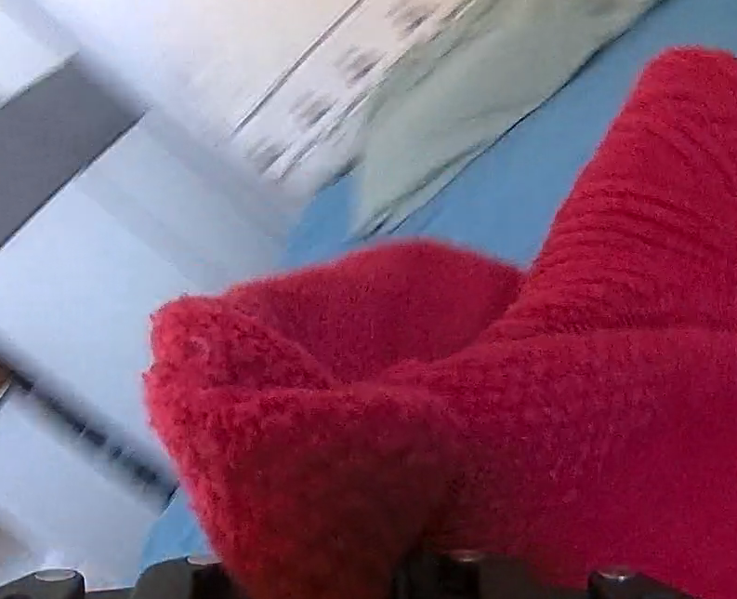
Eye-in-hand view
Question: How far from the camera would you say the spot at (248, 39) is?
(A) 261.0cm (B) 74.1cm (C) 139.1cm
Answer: (C)

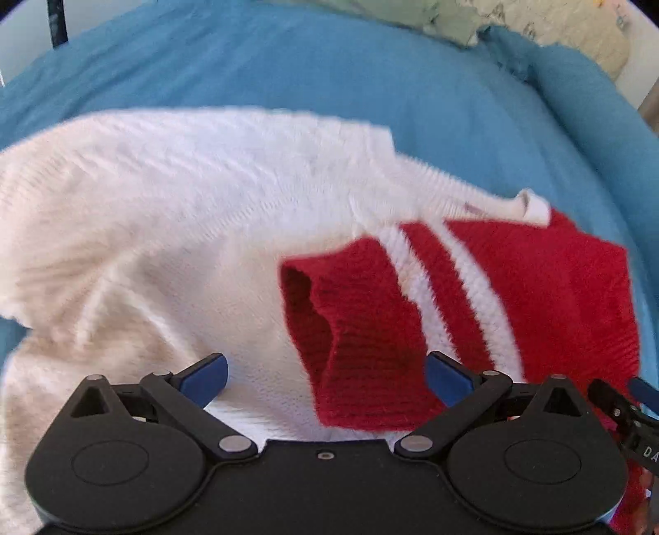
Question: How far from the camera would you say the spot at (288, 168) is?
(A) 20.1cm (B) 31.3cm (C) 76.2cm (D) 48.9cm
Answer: (A)

